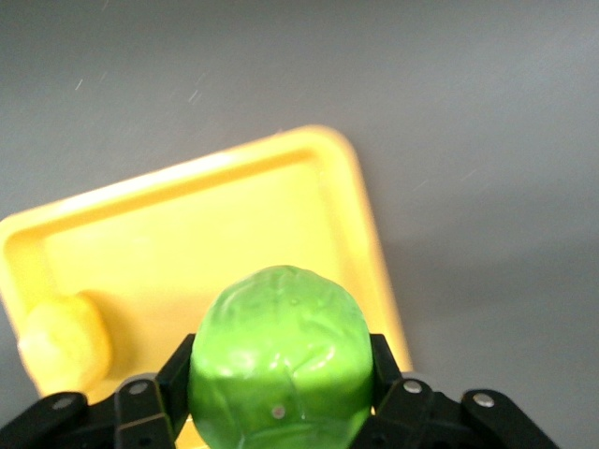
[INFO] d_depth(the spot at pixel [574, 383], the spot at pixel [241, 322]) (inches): 8.5
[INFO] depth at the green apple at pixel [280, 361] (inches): 4.2
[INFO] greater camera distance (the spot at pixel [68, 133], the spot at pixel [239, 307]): spot at pixel [68, 133]
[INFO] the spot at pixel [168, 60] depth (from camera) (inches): 12.0
